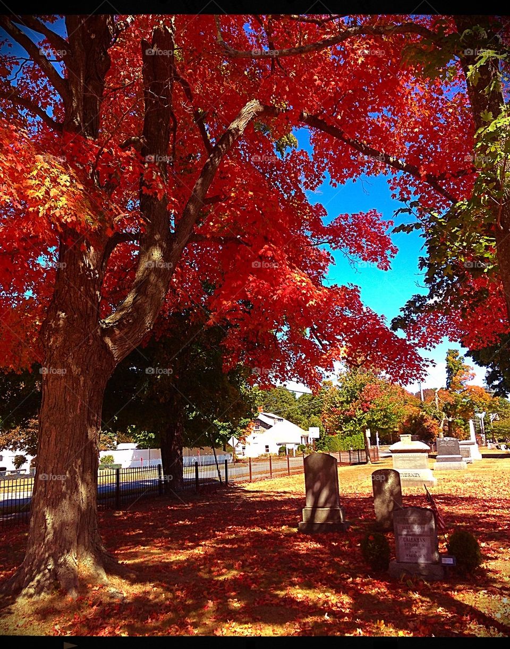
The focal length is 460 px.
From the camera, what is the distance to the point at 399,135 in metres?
11.5

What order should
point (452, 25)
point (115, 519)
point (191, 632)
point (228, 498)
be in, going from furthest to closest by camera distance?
point (228, 498)
point (115, 519)
point (452, 25)
point (191, 632)

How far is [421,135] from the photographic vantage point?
10883 mm

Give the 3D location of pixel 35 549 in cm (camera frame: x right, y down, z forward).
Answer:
(-302, 309, 630)

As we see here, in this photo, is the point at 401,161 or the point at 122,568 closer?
the point at 122,568

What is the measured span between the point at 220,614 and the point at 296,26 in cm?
1122

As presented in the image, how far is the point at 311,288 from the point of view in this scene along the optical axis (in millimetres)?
8508

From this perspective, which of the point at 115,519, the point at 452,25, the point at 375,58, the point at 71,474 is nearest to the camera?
the point at 71,474

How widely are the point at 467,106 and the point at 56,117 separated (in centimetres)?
993

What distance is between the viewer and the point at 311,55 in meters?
10.4

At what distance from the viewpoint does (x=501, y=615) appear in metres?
5.27

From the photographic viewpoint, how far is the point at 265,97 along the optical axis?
35.9 ft

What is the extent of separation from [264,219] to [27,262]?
5.14m

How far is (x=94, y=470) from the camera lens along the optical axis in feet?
22.8

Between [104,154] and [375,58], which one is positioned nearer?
[104,154]

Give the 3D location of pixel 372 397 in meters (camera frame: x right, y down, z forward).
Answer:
(8.26, 5.13, 32.16)

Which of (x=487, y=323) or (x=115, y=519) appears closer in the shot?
(x=487, y=323)

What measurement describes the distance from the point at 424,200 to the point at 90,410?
900 cm

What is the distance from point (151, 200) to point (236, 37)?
265 inches

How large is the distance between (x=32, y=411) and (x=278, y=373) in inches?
379

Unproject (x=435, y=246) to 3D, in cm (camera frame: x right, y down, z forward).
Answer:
(322, -139, 819)

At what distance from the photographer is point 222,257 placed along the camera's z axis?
432 inches

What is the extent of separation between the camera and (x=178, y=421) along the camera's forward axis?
58.5 feet
